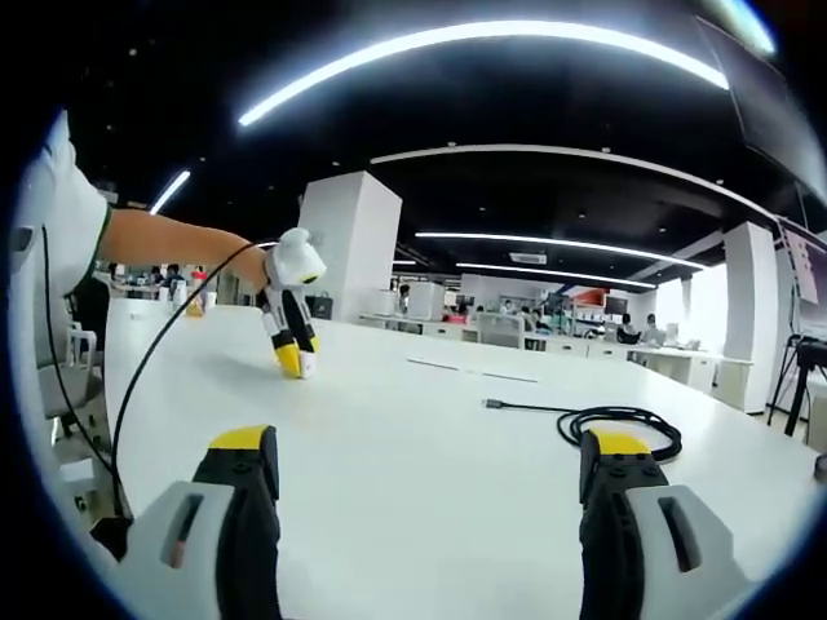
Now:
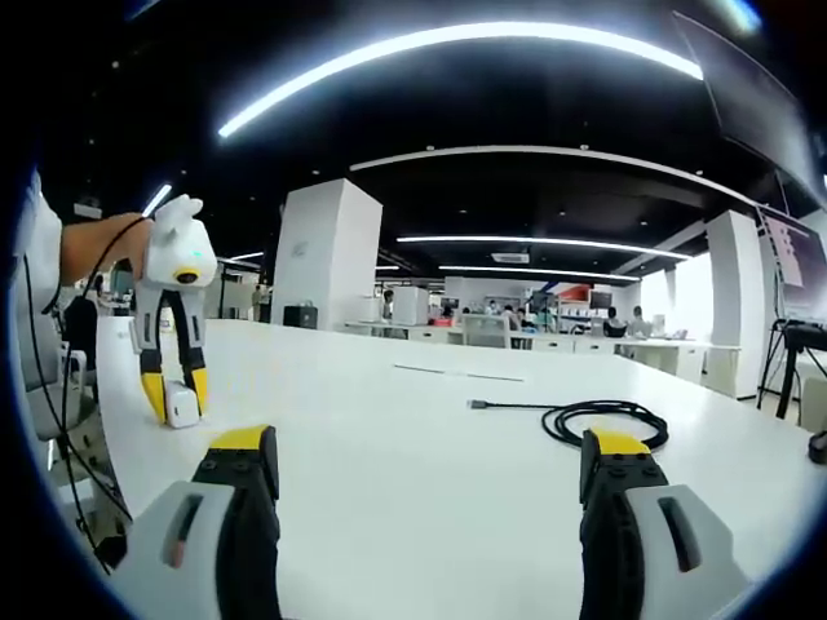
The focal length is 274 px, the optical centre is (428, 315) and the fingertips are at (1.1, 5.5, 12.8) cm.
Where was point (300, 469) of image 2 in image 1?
[306, 461]
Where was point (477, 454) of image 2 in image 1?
[489, 454]
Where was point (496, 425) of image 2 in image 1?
[509, 425]
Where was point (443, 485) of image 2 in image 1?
[453, 485]
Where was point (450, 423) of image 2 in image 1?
[461, 421]
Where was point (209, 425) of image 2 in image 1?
[217, 413]
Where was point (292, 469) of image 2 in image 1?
[298, 461]
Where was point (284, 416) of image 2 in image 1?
[294, 407]
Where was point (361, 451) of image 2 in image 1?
[369, 446]
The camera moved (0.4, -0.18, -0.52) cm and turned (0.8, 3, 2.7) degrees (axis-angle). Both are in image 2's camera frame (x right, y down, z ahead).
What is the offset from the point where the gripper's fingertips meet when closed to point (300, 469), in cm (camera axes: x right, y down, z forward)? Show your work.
In image 1: (306, 461)
Lens distortion: too large to triangulate
Depth by eye ≈ 16.7 cm
Right of the camera ≈ -9.8 cm
Down from the camera ≈ 11.8 cm
Offset = (right, down, depth) - fingertips = (-9.8, 11.8, 16.7) - (1.1, 5.5, 12.8) = (-10.9, 6.3, 3.9) cm
Between the fingers? no
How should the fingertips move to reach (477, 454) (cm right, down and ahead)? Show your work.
In image 1: (489, 454)
Lens distortion: too large to triangulate
Depth by eye ≈ 22.2 cm
Right of the camera ≈ 4.4 cm
Down from the camera ≈ 12.6 cm
Offset = (right, down, depth) - fingertips = (4.4, 12.6, 22.2) - (1.1, 5.5, 12.8) = (3.3, 7.1, 9.4) cm
Between the fingers? no
